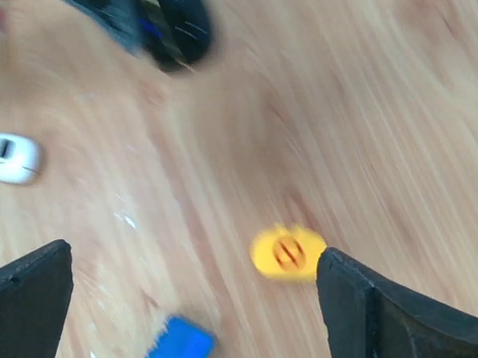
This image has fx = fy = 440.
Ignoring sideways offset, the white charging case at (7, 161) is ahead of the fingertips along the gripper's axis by 202 millimetres.
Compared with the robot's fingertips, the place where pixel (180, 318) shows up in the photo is lower.
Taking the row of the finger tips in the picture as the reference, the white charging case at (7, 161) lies above it.
